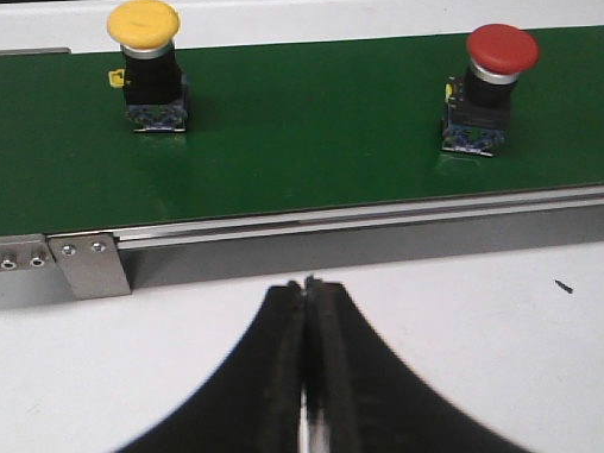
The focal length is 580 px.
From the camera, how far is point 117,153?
1.154 feet

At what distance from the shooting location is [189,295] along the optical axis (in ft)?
1.25

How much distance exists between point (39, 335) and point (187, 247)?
10.3cm

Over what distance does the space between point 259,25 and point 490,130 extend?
0.907 feet

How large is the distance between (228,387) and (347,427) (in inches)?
0.70

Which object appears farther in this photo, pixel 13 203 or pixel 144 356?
pixel 144 356

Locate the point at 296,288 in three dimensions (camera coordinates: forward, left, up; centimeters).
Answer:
(11.9, 0.1, -1.2)

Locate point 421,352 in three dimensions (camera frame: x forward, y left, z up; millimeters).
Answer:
(370, -74, -78)

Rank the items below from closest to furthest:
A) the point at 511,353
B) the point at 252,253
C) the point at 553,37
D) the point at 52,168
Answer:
the point at 52,168 < the point at 511,353 < the point at 252,253 < the point at 553,37

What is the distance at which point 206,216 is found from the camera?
330mm

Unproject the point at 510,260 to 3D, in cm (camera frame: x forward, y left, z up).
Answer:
(41.1, -14.6, -2.4)

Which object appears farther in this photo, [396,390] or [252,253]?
[252,253]

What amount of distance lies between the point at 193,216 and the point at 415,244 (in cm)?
16.7

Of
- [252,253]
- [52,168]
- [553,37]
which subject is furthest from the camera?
[553,37]

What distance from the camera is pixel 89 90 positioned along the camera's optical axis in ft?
1.25

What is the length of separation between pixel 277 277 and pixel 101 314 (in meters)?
0.11

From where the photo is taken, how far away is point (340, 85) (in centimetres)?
39.9

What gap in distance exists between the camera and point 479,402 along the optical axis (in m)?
0.35

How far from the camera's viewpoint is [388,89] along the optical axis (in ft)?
1.31

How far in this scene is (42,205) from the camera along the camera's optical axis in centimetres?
32.8

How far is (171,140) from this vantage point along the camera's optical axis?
361 millimetres

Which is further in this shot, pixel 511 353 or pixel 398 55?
pixel 398 55

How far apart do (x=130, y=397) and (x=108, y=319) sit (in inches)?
2.05
